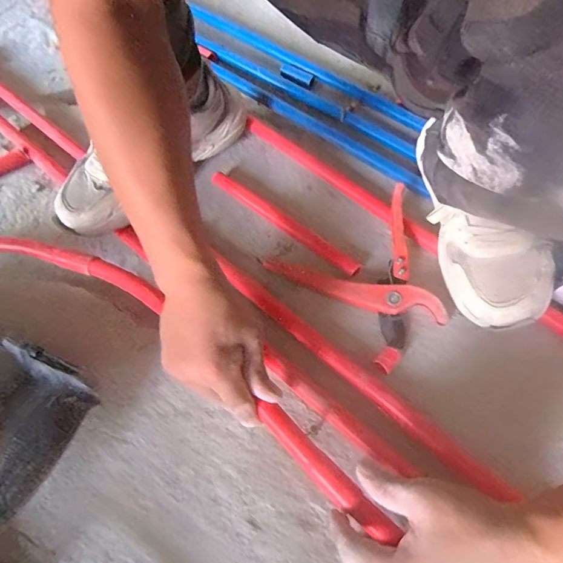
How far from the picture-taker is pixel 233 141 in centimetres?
60.4

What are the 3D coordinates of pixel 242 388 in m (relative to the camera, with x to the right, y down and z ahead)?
(-0.034, 0.093, 0.355)

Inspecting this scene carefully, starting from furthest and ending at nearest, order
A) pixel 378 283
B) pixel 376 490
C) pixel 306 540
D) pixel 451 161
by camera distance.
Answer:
pixel 378 283 → pixel 306 540 → pixel 376 490 → pixel 451 161

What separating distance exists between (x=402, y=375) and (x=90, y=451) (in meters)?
0.331

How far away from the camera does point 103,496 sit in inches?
15.66

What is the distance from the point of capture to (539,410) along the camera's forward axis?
0.415 metres

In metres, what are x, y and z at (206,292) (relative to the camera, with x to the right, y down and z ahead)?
(-0.064, 0.009, 0.349)

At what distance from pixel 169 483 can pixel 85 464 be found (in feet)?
0.295

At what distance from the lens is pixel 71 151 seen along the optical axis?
63.3 cm

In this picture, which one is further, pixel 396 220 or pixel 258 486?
pixel 396 220

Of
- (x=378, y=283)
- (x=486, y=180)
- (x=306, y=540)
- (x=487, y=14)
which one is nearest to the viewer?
(x=487, y=14)

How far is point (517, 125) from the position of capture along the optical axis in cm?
15.4

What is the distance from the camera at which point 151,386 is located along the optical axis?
0.449 m

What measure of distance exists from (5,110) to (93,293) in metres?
0.443

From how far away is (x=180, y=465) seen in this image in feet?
1.334

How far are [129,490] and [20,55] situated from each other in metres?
0.808

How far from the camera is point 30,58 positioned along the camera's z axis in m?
0.767

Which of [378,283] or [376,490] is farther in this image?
[378,283]

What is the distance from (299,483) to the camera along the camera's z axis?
0.392 meters

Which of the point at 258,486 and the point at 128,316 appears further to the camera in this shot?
the point at 128,316

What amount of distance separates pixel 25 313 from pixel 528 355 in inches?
22.55

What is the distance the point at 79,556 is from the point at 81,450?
9.3 centimetres

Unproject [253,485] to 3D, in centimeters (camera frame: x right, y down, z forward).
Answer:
(-2.7, 19.5, 39.3)
